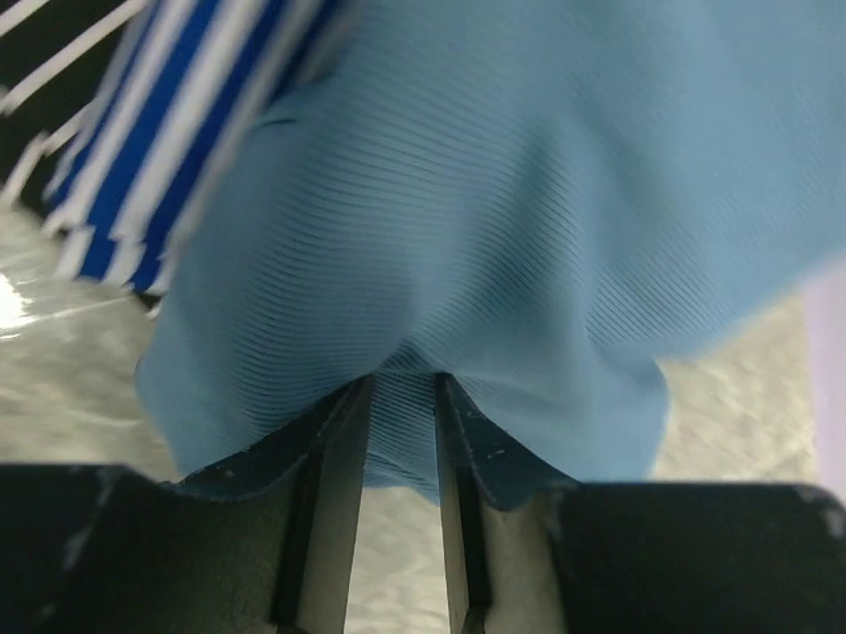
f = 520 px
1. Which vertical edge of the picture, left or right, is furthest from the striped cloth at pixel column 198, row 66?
right
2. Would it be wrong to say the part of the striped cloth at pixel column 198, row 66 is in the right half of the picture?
yes
